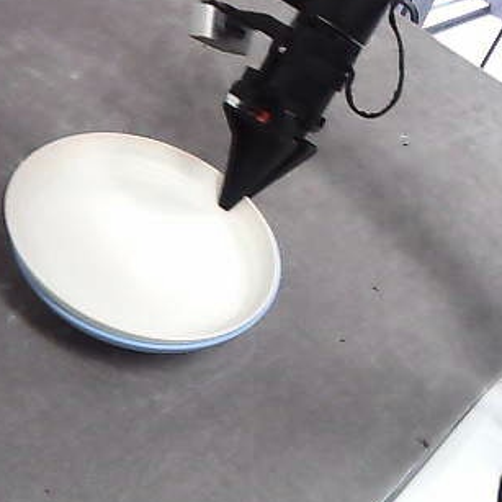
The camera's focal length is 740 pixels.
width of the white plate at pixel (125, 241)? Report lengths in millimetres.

212 millimetres

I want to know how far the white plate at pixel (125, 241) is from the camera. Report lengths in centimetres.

58.1 centimetres

